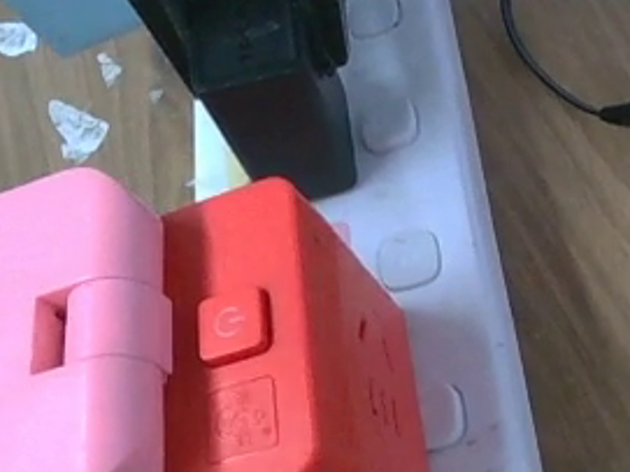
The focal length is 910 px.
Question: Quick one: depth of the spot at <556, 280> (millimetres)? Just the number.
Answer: 244

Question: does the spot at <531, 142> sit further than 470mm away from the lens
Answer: No.

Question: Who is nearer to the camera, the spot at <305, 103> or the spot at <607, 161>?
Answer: spot at <305, 103>

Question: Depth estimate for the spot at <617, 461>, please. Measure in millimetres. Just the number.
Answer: 214

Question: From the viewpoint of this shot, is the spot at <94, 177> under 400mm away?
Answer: Yes.

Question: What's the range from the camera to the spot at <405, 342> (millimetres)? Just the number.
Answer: 208

